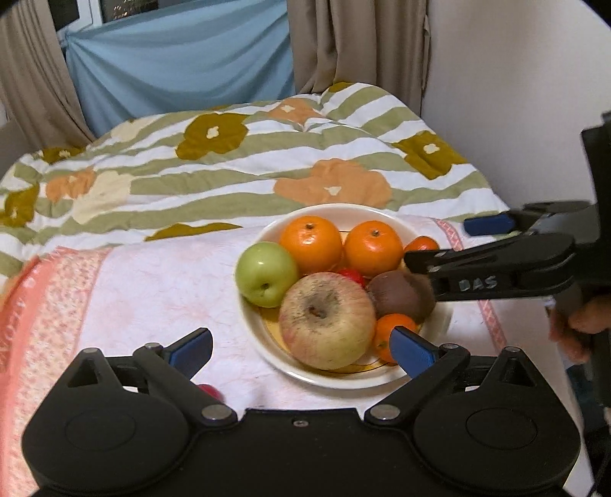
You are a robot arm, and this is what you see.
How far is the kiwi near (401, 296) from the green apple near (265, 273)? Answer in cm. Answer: roughly 11.3 centimeters
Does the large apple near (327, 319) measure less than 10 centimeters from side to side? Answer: yes
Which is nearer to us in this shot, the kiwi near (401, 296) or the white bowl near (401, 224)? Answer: the kiwi
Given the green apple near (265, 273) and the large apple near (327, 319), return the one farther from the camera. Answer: the green apple
